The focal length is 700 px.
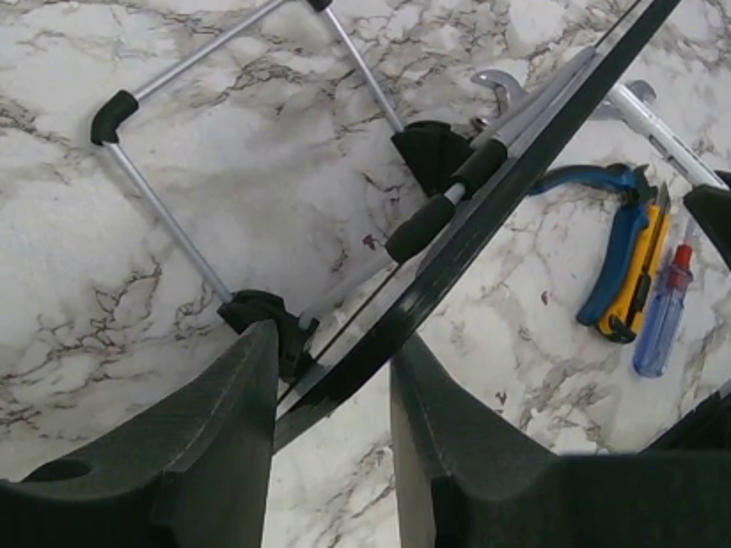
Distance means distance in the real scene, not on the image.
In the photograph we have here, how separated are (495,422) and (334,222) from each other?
27.9cm

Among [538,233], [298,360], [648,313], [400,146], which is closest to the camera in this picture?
[298,360]

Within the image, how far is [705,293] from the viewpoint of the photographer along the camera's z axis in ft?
1.995

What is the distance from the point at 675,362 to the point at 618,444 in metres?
0.104

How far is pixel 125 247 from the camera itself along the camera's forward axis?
295 millimetres

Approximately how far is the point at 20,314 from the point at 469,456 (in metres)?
0.238

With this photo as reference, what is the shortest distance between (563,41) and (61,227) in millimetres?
388

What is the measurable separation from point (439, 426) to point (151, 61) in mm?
270

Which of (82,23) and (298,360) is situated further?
(298,360)

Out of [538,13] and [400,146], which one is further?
[538,13]

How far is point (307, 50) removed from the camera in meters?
0.364

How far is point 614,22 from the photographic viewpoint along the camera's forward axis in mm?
560

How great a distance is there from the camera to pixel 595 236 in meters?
0.512

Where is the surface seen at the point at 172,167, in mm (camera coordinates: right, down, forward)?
(-87, -48, 312)

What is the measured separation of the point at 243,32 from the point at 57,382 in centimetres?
18.6

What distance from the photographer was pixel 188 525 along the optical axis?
0.071 metres

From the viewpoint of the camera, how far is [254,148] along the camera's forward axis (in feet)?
1.114

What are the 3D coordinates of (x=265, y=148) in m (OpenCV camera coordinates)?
(-0.050, -0.063, 0.343)

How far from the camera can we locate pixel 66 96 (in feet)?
0.936

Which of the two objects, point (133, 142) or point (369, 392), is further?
point (369, 392)

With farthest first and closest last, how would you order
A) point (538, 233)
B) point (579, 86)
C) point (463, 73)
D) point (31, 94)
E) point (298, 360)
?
point (538, 233)
point (463, 73)
point (298, 360)
point (31, 94)
point (579, 86)

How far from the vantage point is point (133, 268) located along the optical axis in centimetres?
29.7

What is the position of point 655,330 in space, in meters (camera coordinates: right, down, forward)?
(0.220, 0.043, 0.528)
